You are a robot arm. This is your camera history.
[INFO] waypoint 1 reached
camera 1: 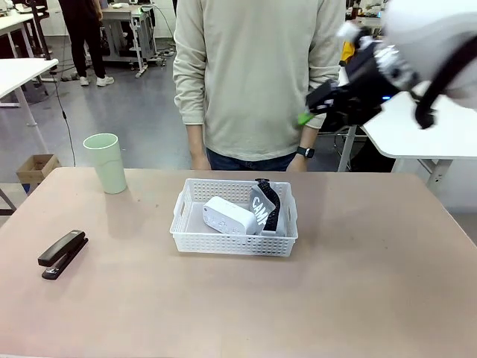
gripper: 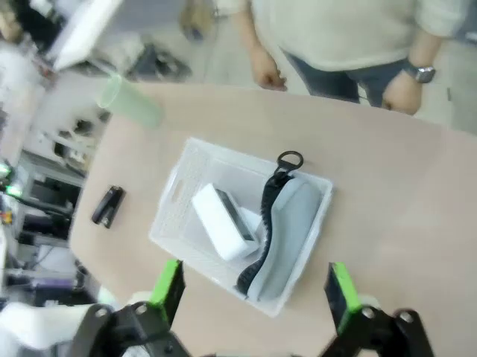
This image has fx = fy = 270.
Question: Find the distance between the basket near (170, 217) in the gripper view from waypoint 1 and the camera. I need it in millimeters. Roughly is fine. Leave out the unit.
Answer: 523

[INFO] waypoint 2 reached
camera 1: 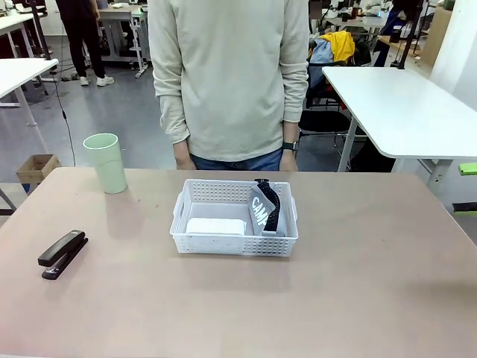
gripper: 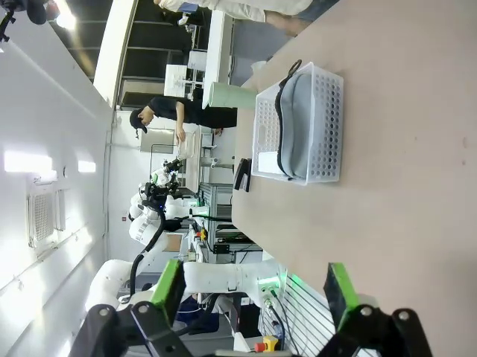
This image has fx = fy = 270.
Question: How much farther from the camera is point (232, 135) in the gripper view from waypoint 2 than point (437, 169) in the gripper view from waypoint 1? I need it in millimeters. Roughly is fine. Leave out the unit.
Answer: 4175

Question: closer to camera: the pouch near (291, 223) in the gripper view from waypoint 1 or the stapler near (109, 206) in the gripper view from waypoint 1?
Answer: pouch

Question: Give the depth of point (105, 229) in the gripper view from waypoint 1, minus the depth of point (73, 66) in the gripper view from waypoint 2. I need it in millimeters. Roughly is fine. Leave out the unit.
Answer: -2030

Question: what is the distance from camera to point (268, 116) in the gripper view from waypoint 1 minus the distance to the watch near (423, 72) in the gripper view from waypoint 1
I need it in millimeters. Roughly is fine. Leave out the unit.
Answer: 157

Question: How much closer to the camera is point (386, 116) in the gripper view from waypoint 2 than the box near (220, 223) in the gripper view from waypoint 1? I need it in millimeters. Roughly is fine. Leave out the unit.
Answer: 91

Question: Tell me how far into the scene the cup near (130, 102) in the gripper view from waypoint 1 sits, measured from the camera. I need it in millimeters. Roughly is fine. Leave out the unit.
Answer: 575

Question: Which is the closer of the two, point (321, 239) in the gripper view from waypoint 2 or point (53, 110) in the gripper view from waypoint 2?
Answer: point (321, 239) in the gripper view from waypoint 2

